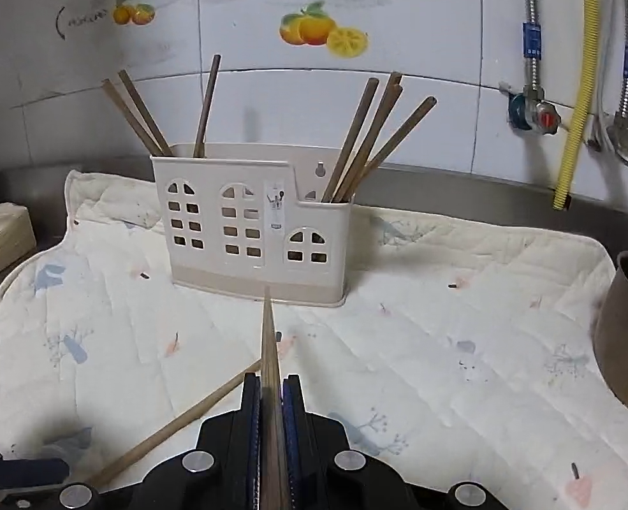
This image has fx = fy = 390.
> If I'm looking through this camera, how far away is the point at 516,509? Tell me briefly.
Roughly 187 mm from the viewpoint.
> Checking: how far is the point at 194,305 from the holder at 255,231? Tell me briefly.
approx 100 mm
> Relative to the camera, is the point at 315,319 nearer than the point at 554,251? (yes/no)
Yes.
